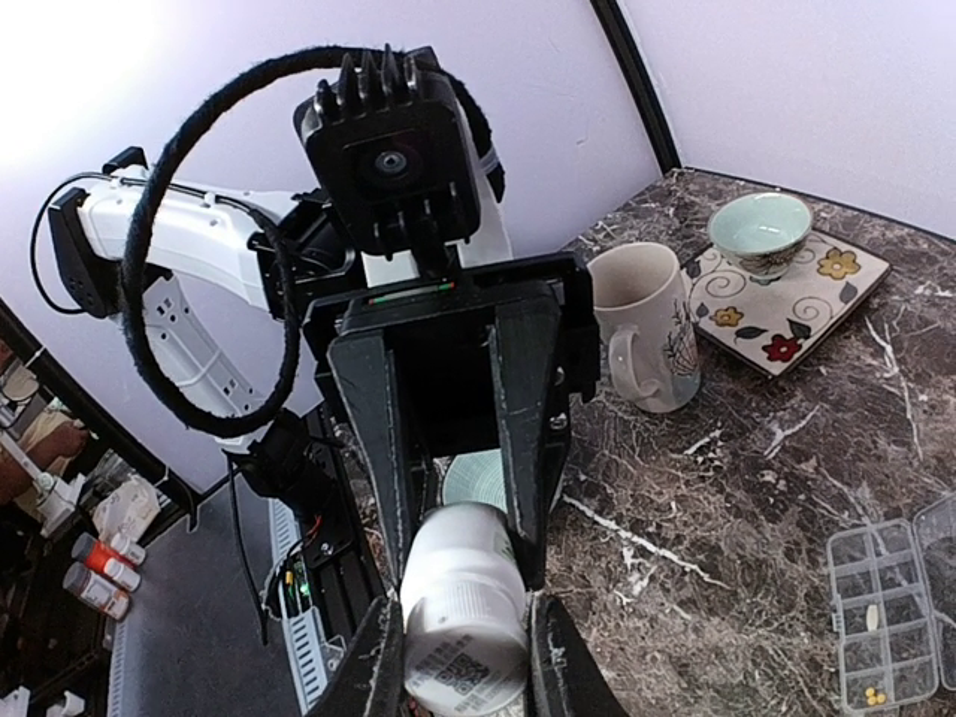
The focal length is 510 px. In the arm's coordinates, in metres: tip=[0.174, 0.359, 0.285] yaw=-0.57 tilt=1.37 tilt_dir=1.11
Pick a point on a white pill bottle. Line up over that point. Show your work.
White pill bottle: at (463, 589)
Spot straight below the gripper: (466, 619)
Gap right in the picture ≈ 0.005 m
Gap up in the picture ≈ 0.002 m
Picture right, in the arm's axes = (cos(yaw), sin(yaw)) = (cos(-0.57), sin(-0.57)) = (0.842, -0.540)
Picture up, in the arm's axes = (-sin(yaw), cos(yaw)) = (0.540, 0.842)
Move = gap right × picture right + gap up × picture up = 0.005 × (0.842, -0.540) + 0.002 × (0.540, 0.842) = (0.005, -0.001) m
Goal = tip + move = (0.174, 0.359) + (0.005, -0.001) = (0.179, 0.358) m
Length of the move = √(0.005² + (-0.001)²) = 0.005 m
Already lined up (within 0.02 m)? 0.005 < 0.02, so yes
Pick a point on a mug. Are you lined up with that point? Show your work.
Mug: at (643, 312)
Spot straight below the gripper: (466, 619)
Gap right in the picture ≈ 0.071 m
Gap up in the picture ≈ 0.273 m
Picture right, in the arm's axes = (cos(yaw), sin(yaw)) = (cos(-0.57), sin(-0.57)) = (0.842, -0.540)
Picture up, in the arm's axes = (-sin(yaw), cos(yaw)) = (0.540, 0.842)
Move = gap right × picture right + gap up × picture up = 0.071 × (0.842, -0.540) + 0.273 × (0.540, 0.842) = (0.207, 0.192) m
Goal = tip + move = (0.174, 0.359) + (0.207, 0.192) = (0.381, 0.551) m
Length of the move = √(0.207² + 0.192²) = 0.282 m
Lined up (within 0.02 m)? 0.282 ≥ 0.02, so no
